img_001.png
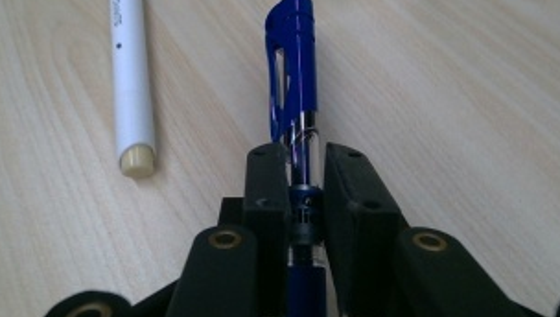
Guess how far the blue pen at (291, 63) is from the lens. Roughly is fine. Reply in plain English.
From where the picture was taken, the blue pen at (291, 63) is about 99 millimeters away.
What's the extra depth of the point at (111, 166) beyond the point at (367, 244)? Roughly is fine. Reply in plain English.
The depth gap between the point at (367, 244) and the farther point at (111, 166) is 67 millimeters.
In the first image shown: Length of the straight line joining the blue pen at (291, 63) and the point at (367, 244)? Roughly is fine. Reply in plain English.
distance from the blue pen at (291, 63) to the point at (367, 244) is roughly 49 millimeters
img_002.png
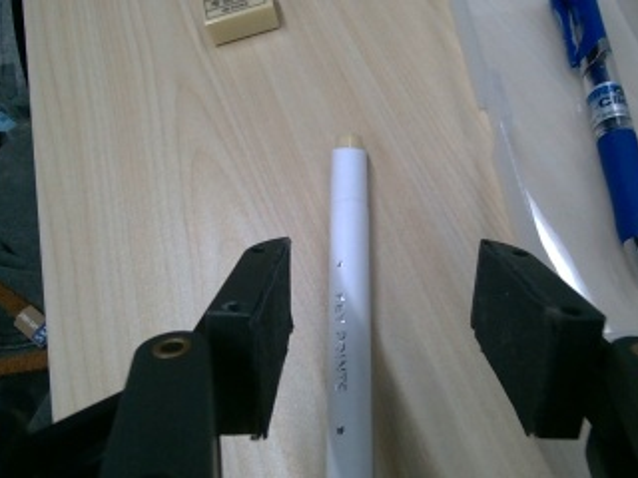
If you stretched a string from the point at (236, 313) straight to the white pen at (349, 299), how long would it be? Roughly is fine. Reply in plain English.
A string stretched from the point at (236, 313) to the white pen at (349, 299) would measure 64 millimeters.
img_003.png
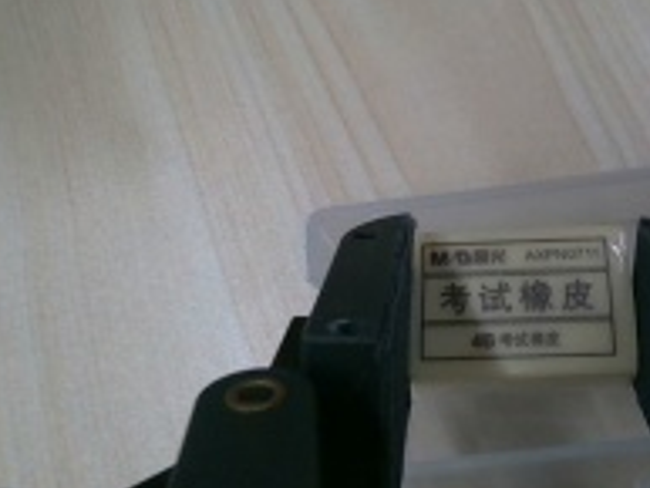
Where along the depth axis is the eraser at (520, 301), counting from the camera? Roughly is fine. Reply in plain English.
The estimated depth of the eraser at (520, 301) from the camera is 91 millimeters.
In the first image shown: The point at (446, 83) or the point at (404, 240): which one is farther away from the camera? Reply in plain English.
Between the point at (446, 83) and the point at (404, 240), the object deeper in the scene is the point at (446, 83).
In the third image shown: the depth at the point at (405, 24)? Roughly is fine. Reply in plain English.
The point at (405, 24) has a depth from the camera of 156 millimeters.
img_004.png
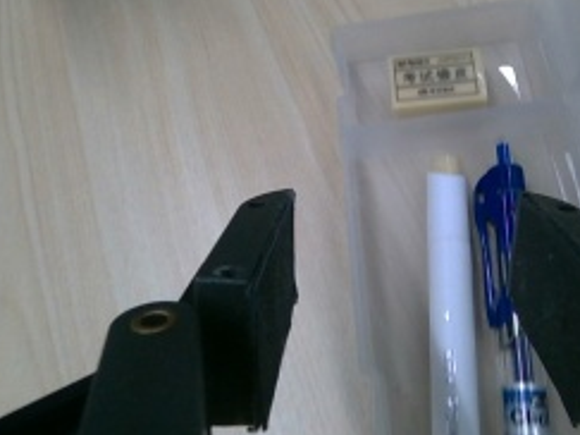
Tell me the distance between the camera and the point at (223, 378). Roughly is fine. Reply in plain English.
From the lens, the point at (223, 378) is about 76 millimeters away.
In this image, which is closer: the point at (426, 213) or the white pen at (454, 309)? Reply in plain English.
Out of the point at (426, 213) and the white pen at (454, 309), closest to the camera is the white pen at (454, 309).
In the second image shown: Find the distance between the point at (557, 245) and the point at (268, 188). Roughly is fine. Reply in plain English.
Between the point at (557, 245) and the point at (268, 188), the distance is 103 millimeters.
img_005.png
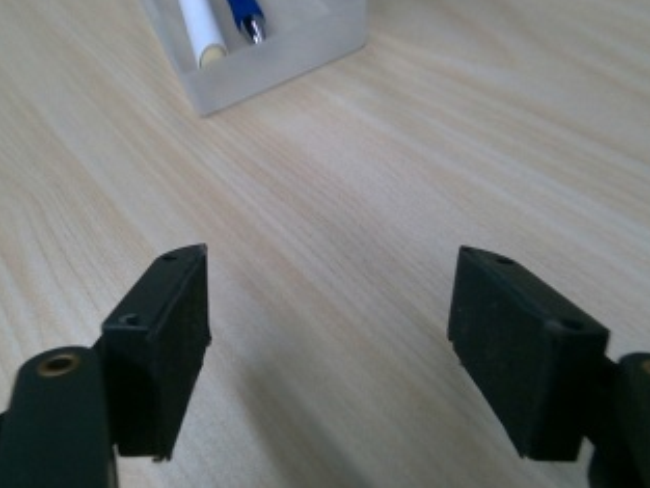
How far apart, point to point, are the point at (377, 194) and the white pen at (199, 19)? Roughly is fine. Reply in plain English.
The point at (377, 194) and the white pen at (199, 19) are 100 millimeters apart.
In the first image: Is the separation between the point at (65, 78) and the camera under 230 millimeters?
Yes.
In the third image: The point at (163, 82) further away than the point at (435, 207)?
Yes.
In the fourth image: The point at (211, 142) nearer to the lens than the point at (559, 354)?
No.
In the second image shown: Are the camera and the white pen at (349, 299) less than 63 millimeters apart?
No.
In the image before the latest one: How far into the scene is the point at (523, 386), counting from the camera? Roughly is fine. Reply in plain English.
The point at (523, 386) has a depth from the camera of 133 millimeters.
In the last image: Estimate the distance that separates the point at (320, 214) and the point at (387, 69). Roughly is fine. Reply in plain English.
Going straight from the point at (320, 214) to the point at (387, 69) covers 65 millimeters.
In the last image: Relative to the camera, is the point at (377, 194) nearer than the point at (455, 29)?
Yes.
